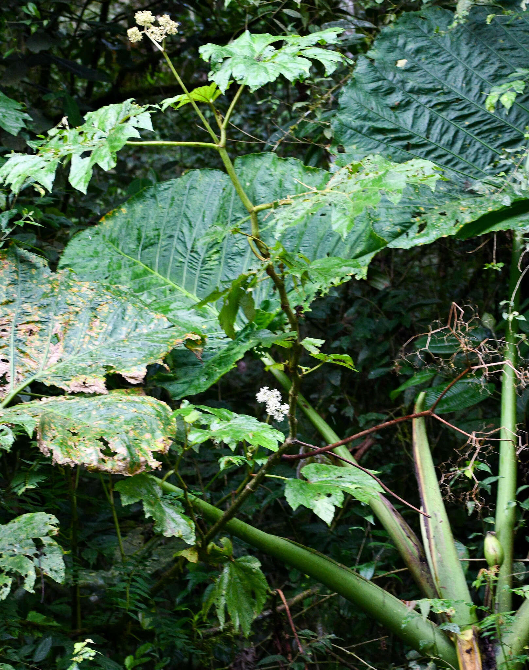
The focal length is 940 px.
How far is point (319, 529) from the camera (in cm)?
268.1
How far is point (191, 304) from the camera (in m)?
2.44
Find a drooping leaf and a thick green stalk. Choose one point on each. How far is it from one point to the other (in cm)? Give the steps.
Drooping leaf: at (270, 59), depth: about 183.3 cm
Thick green stalk: at (508, 444), depth: about 222.5 cm
Gap in the image plane: about 97.9 cm
Depth gap = 222.5 - 183.3 = 39.2 cm
Total distance = sqrt(gap in the image plane^2 + depth gap^2) = sqrt(97.9^2 + 39.2^2) = 105.5 cm
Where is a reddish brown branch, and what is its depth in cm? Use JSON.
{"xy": [353, 436], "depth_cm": 187.7}
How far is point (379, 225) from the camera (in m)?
2.31
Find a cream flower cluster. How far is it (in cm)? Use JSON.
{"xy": [152, 29], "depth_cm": 178.9}
